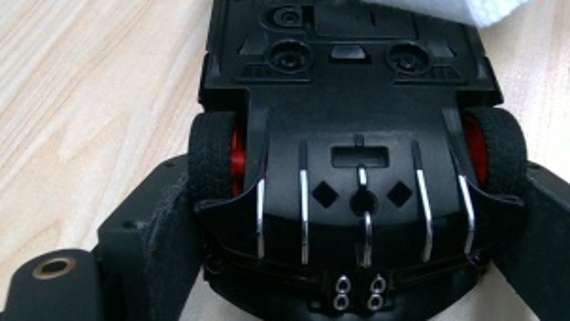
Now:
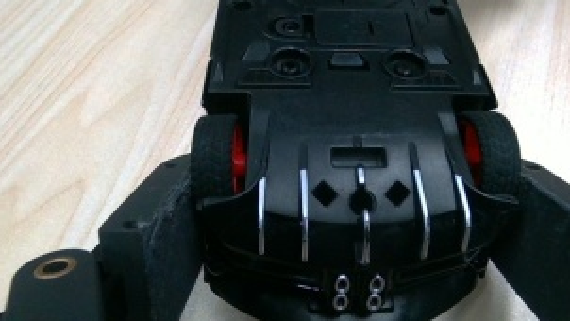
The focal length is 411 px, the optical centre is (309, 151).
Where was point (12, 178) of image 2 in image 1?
out of view
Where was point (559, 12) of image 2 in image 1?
[558, 15]
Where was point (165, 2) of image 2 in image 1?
[143, 27]
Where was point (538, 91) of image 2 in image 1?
[534, 107]
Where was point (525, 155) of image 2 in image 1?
hidden
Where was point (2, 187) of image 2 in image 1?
out of view
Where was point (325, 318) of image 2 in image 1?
on the gripper
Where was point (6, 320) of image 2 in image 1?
on the gripper
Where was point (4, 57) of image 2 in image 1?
out of view
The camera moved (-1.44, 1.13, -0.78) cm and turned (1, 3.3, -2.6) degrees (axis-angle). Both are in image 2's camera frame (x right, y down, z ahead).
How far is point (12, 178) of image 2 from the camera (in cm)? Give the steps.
Match in image 1: out of view, so can't triangulate
Estimated depth ≈ 13.6 cm
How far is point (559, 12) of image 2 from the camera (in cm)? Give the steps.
Match in image 1: (558, 15)
Lens distortion: small
With the camera's turn undone = (558, 15) rotated by (-1, -3.3, 2.6) degrees = (531, 38)
Shift in x = 531 − 559 = -28 px
Pixels from centre = 531 − 309 = 222 px
Depth = (focal length × move right − pixels from centre × move ahead) / shift = (411 × (-1.44) − 222 × (-0.78)) / (-28) = (-591.84 − (-173.16)) / (-28) = -418.68 / (-28) = 15.0 cm
